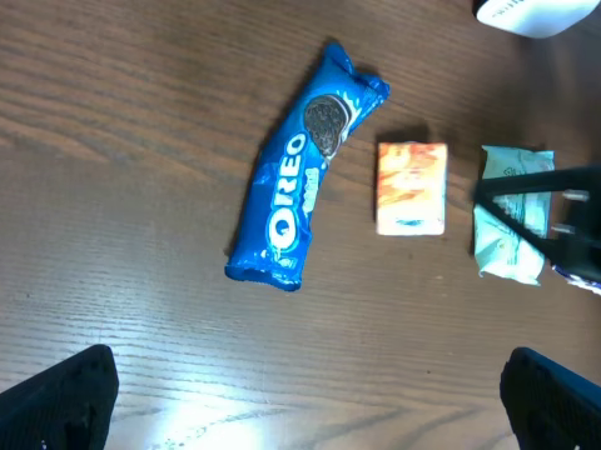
Operator: At what distance from the camera does point (590, 431) appear? I need it in cm. Round it.
Robot: around 7 cm
Operator: Tell me how far into the scene point (244, 413) sits, measured from the camera. I need it in cm. Round it.
Robot: around 34 cm
Operator: Which one is more distant from the lens: point (490, 94) or point (184, 406)?
Robot: point (490, 94)
Operator: Determine the distance from point (184, 406) to point (373, 115). I need it in cm. Round it.
Robot: around 28 cm
Operator: Guess how far point (299, 389) is from the lens. I need it in cm. Round it.
Robot: around 35 cm
Operator: How far would I have to move to get from point (244, 413) to point (590, 431) in a straight line? I need it in cm. Round it.
Robot: around 31 cm
Operator: what is distance of point (522, 155) to the camera
I need it in cm. Round it.
Robot: around 37 cm
Operator: Give the 3D distance separating point (490, 94) and point (522, 155). I need it in cm. Round it.
Robot: around 6 cm
